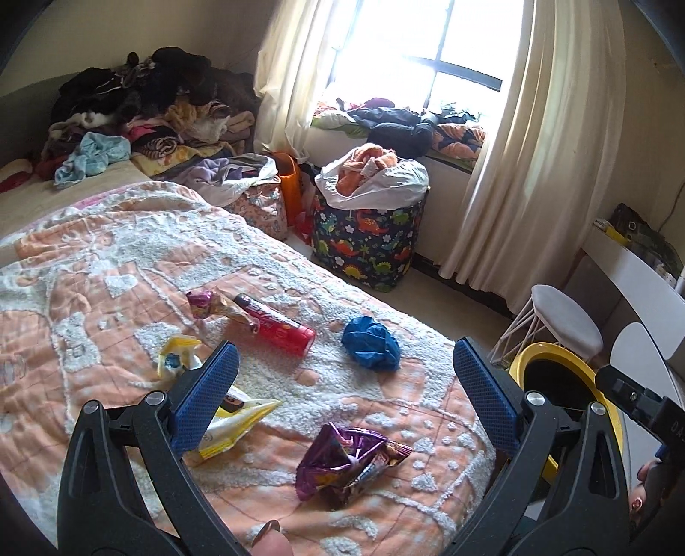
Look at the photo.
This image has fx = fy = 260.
From where the picture was taken, the small purple-and-gold wrapper located at 213,303 is about 231 mm away.
The camera sees the white stool located at 564,321 at a depth of 568 mm.
As for the floral bag located at 256,205 and the purple wrapper located at 346,458, the farther away is the floral bag.
The 3D distance between the small purple-and-gold wrapper located at 213,303 and the yellow wrapper located at 231,417 comes to 116 mm.
Between pixel 366,94 and pixel 195,107, the object deeper in the scene is pixel 366,94.
When the dinosaur-print laundry bag located at 367,239 and the crumpled blue ball located at 370,344 are compared by camera distance, the farther is the dinosaur-print laundry bag.
